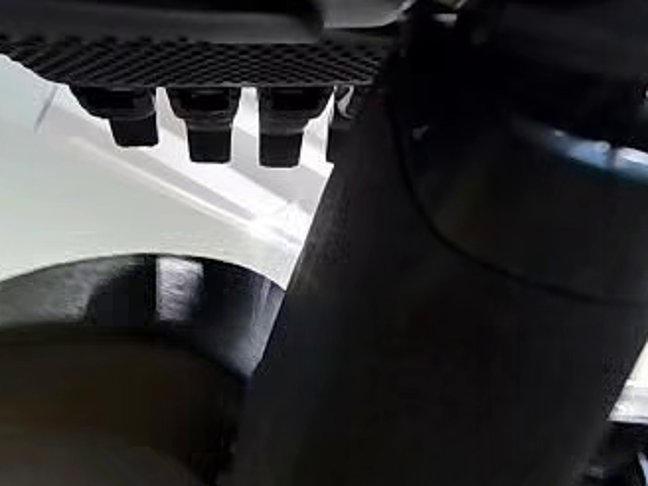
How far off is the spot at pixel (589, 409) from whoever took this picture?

Roughly 7.7 cm.

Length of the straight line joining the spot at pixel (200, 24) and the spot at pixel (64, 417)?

Roughly 9.1 cm.

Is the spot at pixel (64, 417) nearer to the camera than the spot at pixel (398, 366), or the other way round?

The spot at pixel (398, 366).

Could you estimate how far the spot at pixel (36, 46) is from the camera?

Roughly 7.1 cm.

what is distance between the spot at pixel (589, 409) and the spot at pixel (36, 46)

Roughly 8.1 cm.

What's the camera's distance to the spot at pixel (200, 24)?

Roughly 6.4 cm.

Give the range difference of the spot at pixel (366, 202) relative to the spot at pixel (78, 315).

Roughly -4.8 cm.

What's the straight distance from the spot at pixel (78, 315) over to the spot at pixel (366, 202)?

Roughly 7.7 cm.

